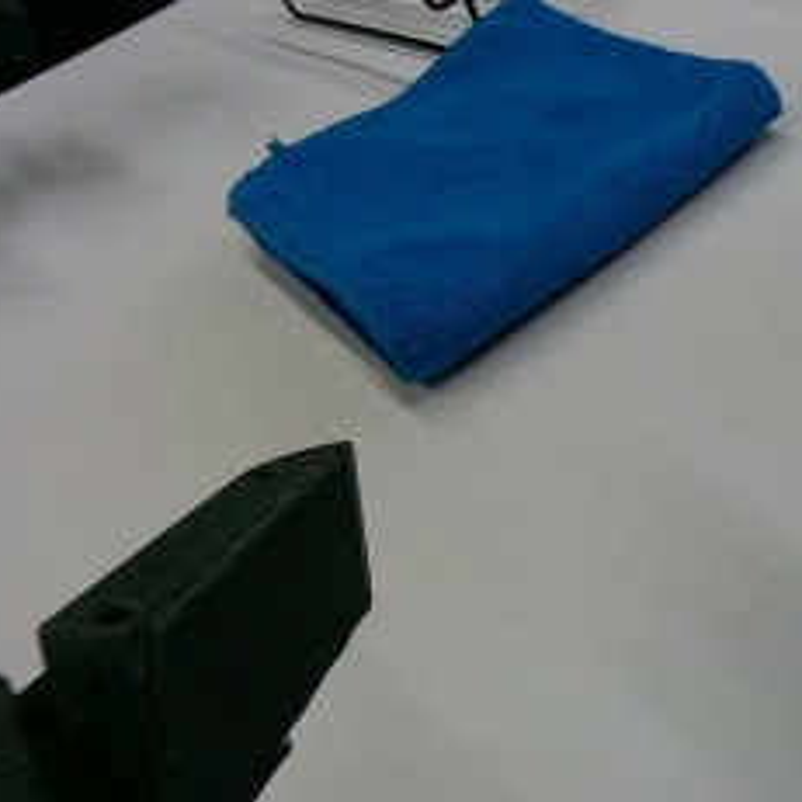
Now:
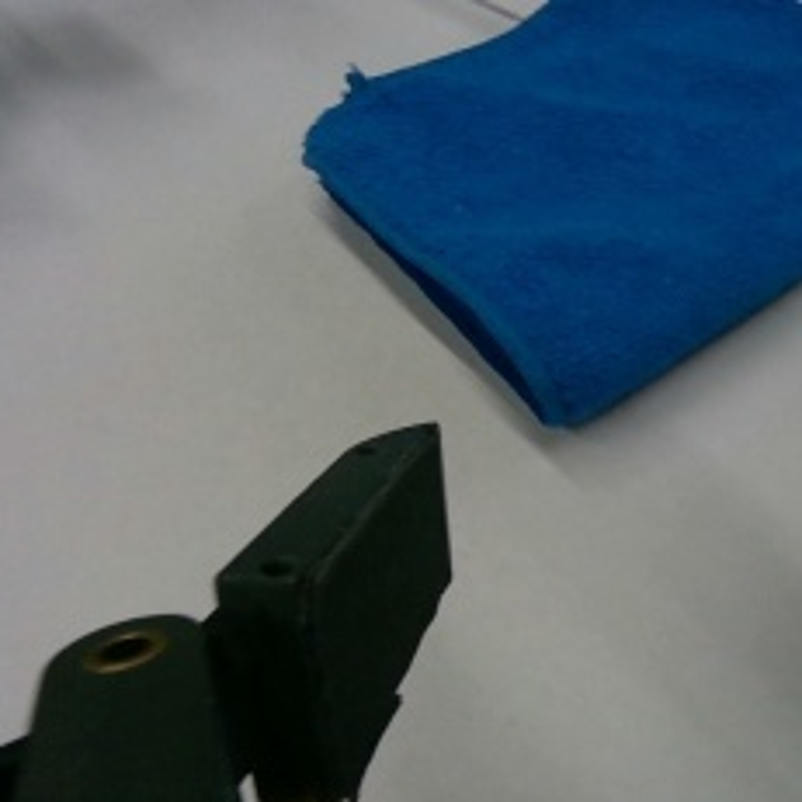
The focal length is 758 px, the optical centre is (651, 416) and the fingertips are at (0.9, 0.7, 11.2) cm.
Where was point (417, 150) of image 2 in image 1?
[319, 193]
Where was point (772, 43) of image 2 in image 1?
[606, 74]
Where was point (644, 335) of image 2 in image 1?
[469, 298]
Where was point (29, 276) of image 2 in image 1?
[15, 335]
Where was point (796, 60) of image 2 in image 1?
[623, 85]
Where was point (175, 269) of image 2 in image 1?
[132, 314]
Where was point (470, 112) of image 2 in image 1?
[359, 158]
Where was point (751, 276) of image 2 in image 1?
[564, 247]
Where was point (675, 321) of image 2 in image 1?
[495, 285]
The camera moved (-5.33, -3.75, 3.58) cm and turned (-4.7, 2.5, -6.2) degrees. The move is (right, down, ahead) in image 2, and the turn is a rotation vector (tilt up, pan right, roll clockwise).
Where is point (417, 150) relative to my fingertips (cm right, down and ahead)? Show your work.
Same point in image 1: (319, 193)
Lens distortion: small
Corrected for the turn = (319, 193) rotated by (4.7, -2.5, 6.2) degrees = (299, 80)
Parallax in x = 299 - 417 = -118 px
Pixels from centre = 299 - 651 = -352 px
Depth = (focal length * move right - pixels from centre * move ahead) / parallax = (758 * (-5.33) - (-352) * 3.58) / (-118) = (-4040.14 - (-1260.16)) / (-118) = -2779.98 / (-118) = 23.6 cm
Right of the camera = (x - centre x) * depth / focal length = (417 - 651) * 23.6 / 758 = -7.3 cm
Down from the camera = (y - centre y) * depth / focal length = (150 - 416) * 23.6 / 758 = -8.3 cm
From the fingertips = (right, down, depth) - fingertips = (-7.3, -8.3, 23.6) - (0.9, 0.7, 11.2) = (-8.2, -9.0, 12.4) cm
If I closed now, would that point be between the fingertips? no
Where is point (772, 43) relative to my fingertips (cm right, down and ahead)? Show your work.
Same point in image 1: (606, 74)
Lens distortion: small
Corrected for the turn = (606, 74) rotated by (4.7, -2.5, 6.2) degrees = (613, -10)
Parallax in x = 613 - 772 = -159 px
Pixels from centre = 613 - 651 = -38 px
Depth = (focal length * move right - pixels from centre * move ahead) / parallax = (758 * (-5.33) - (-38) * 3.58) / (-159) = (-4040.14 - (-136.04)) / (-159) = -3904.1 / (-159) = 24.6 cm
Right of the camera ~ 4.0 cm
Down from the camera ~ -12.2 cm
From the fingertips = (right, down, depth) - fingertips = (4.0, -12.2, 24.6) - (0.9, 0.7, 11.2) = (3.1, -12.9, 13.4) cm
If I closed now, would that point be between the fingertips? no
